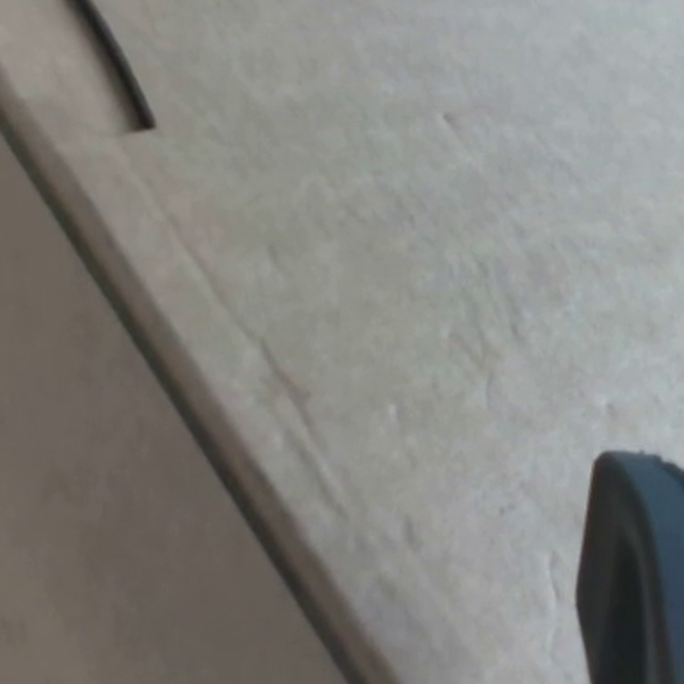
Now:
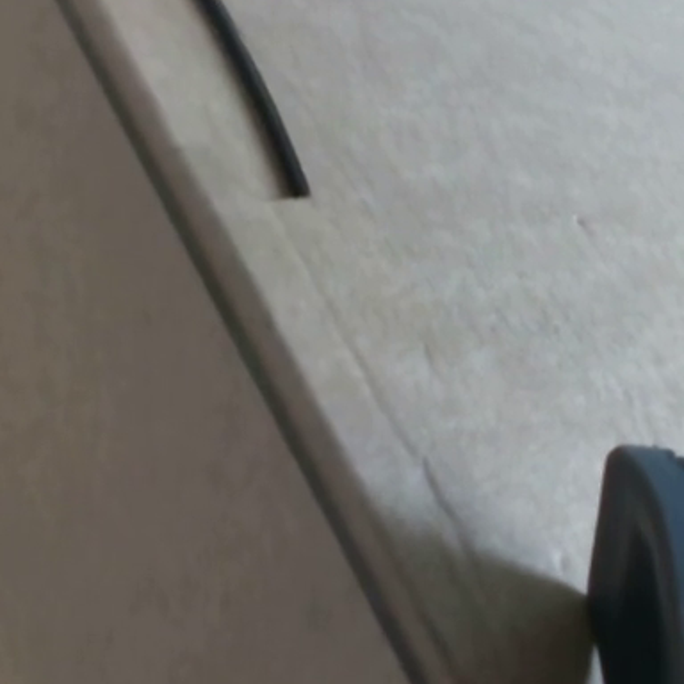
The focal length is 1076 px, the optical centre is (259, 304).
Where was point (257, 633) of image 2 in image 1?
[180, 596]
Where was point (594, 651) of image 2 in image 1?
on the gripper
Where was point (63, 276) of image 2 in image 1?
[7, 308]
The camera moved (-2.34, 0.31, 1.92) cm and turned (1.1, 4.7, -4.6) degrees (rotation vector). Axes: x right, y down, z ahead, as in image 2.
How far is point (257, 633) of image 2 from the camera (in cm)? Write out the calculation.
In image 1: (180, 596)
Lens distortion: small
With the camera's turn undone = (180, 596) rotated by (-1.1, -4.7, 4.6) degrees = (65, 610)
Shift in x = 65 - 257 = -192 px
Pixels from centre = 65 - 259 = -194 px
Depth = (focal length * move right - pixels from centre * move ahead) / shift = (1076 * (-2.34) - (-194) * 1.92) / (-192) = (-2517.84 - (-372.48)) / (-192) = -2145.36 / (-192) = 11.2 cm
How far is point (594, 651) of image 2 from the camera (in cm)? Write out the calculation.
In image 1: it moves with the camera, so can't triangulate
Estimated depth: about 11.0 cm
